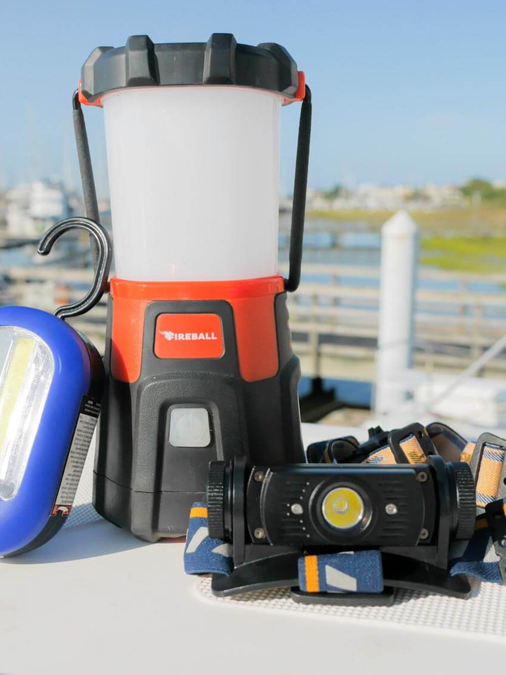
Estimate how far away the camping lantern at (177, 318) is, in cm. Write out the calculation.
Edges: (183, 44), (183, 535)
Actual span ≈ 18.0 cm
Span in the image = 535 - 44 = 491 px
Focal length ≈ 760 px
Depth = focal length × actual span / span in the image = 760 × 18.0 / 491 = 27.9 cm
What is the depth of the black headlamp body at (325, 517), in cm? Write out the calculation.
Edges: (208, 526), (473, 526)
Actual span ≈ 8.4 cm
Span in the image = 473 - 208 = 265 px
Depth = focal length × actual span / span in the image = 760 × 8.4 / 265 = 24.1 cm
